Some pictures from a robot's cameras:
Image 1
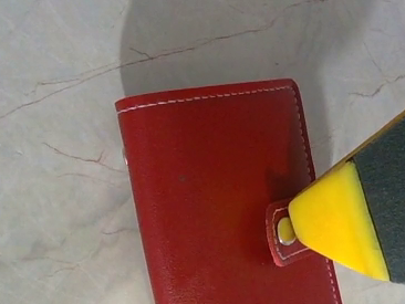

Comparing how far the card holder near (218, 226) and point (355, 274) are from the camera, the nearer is the card holder near (218, 226).
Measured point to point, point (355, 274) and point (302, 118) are 0.084 meters apart.
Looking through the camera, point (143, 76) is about 0.148 meters away.
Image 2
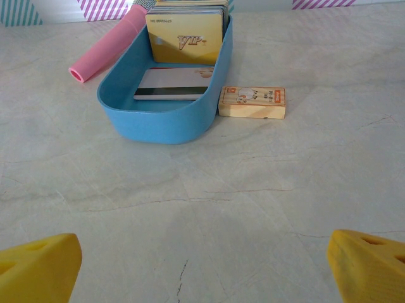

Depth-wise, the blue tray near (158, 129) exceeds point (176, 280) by 0.050 meters.
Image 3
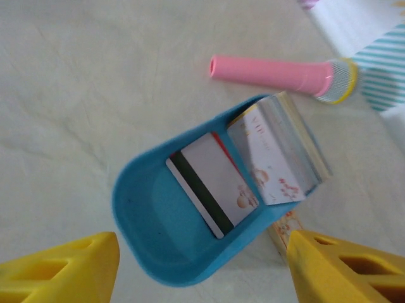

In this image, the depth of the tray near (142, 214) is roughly 0.213 meters.
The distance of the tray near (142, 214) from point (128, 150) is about 0.059 meters.
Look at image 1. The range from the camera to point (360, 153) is 0.113 meters.
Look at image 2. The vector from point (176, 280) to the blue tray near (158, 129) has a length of 0.111 meters.
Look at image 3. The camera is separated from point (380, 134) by 0.338 meters.
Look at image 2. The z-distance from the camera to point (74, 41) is 0.390 meters.
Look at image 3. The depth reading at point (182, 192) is 0.229 meters.
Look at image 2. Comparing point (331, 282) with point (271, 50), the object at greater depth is point (271, 50).
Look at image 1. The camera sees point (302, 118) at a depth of 0.163 meters.
